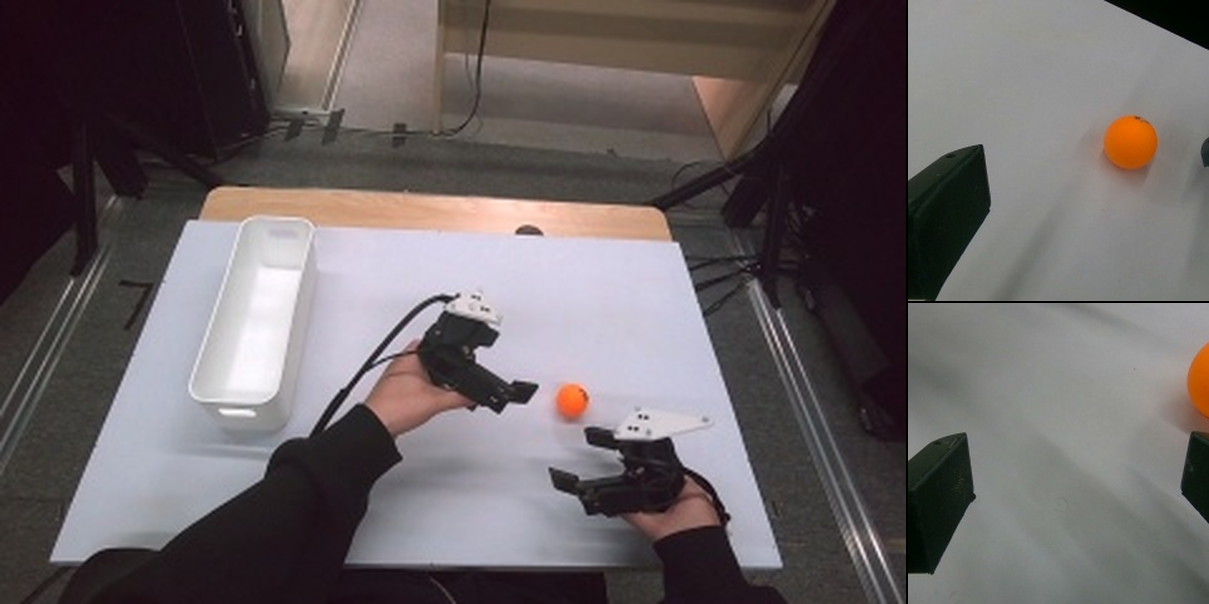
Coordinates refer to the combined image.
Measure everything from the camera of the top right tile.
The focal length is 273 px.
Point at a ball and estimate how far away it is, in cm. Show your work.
Position in the image: (1130, 140)
Endpoints: (1130, 115), (1130, 170)
Size in pixels = 170 − 115 = 55 px
Physical size ≈ 3.9 cm
Depth = focal length × physical size / size in pixels = 273 × 3.9 / 55 = 19.4 cm
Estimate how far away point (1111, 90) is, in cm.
26.2
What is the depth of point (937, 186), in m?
0.067
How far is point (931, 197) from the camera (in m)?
0.064
